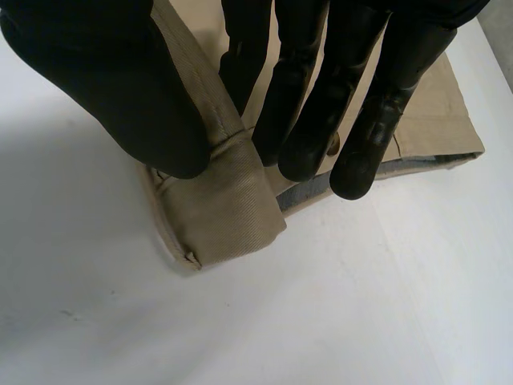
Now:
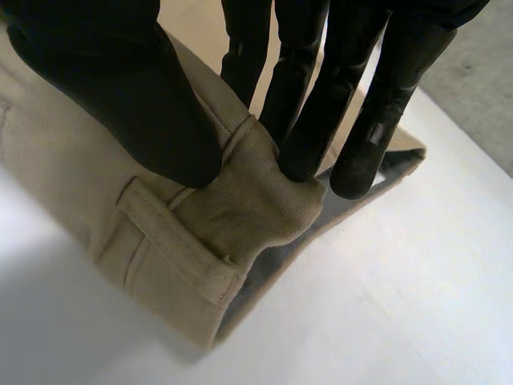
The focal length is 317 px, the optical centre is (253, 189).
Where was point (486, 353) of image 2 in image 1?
[467, 329]
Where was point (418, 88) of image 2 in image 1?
[505, 84]
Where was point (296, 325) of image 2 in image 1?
[320, 243]
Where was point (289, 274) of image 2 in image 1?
[327, 203]
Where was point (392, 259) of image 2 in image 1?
[416, 226]
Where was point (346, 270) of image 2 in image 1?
[374, 219]
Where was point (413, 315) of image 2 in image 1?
[417, 275]
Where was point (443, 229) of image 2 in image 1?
[473, 221]
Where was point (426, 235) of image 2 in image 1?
[455, 219]
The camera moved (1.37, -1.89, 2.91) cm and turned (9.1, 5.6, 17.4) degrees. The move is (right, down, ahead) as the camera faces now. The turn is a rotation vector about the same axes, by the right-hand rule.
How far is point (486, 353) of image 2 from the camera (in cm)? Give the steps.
Match in image 1: (467, 329)
Lens distortion: small
Corrected for the turn = (467, 329) rotated by (-9.1, -5.6, -17.4) degrees = (476, 313)
Shift in y = 313 - 353 = -40 px
Pixels from centre = 313 - 189 = 124 px
Depth = (focal length × move down - pixels from centre × move ahead) / shift = (317 × (-1.89) - 124 × 2.91) / (-40) = (-599.13 - 360.84) / (-40) = -959.97 / (-40) = 24.0 cm
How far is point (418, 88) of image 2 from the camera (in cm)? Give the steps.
Match in image 1: (505, 84)
Lens distortion: small
Corrected for the turn = (505, 84) rotated by (-9.1, -5.6, -17.4) degrees = (417, 84)
Shift in y = 84 - 88 = -4 px, too small to triangulate
Depth by eye ≈ 62.1 cm
